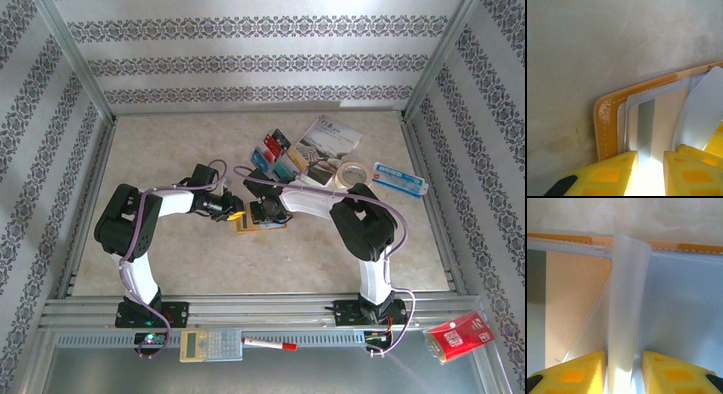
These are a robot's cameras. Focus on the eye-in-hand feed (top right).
[request] With respect to the TCP, which is closer, the tan credit card at (662, 117) or the leaf at (707, 104)?
[reply] Between the leaf at (707, 104) and the tan credit card at (662, 117), the end-of-arm tool is nearest to the tan credit card.
